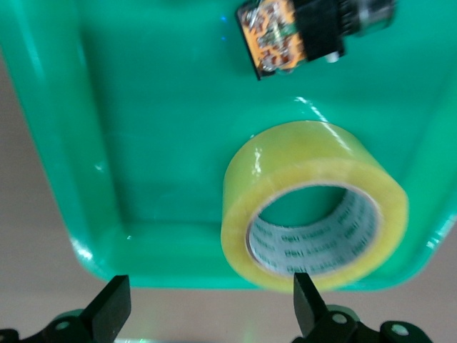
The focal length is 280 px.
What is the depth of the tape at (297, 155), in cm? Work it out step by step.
Physical size: about 10.4 cm
Opposite edges: (223, 206), (407, 206)
Apparent size = 407 - 223 = 184 px
Distance = focal length * physical size / apparent size = 280 * 10.4 / 184 = 15.8 cm
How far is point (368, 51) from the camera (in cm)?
15.0
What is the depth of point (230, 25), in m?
0.14
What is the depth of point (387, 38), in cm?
14.6
